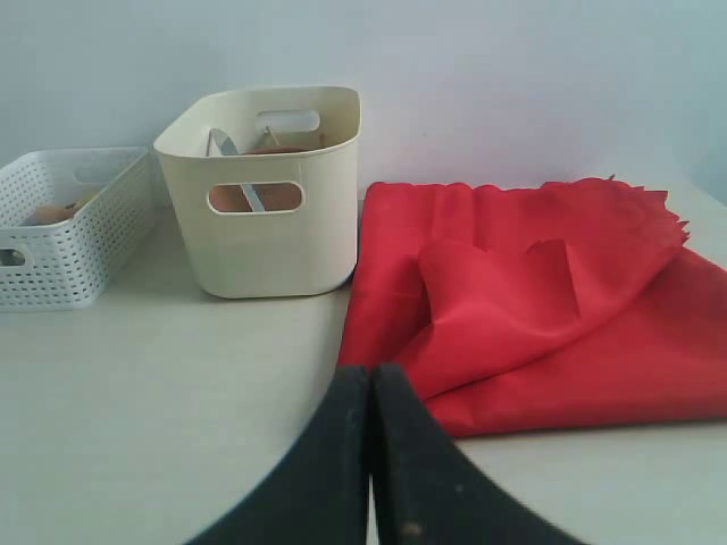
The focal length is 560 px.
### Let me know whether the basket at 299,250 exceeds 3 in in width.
yes

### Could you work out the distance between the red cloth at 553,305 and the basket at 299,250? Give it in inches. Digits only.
8.5

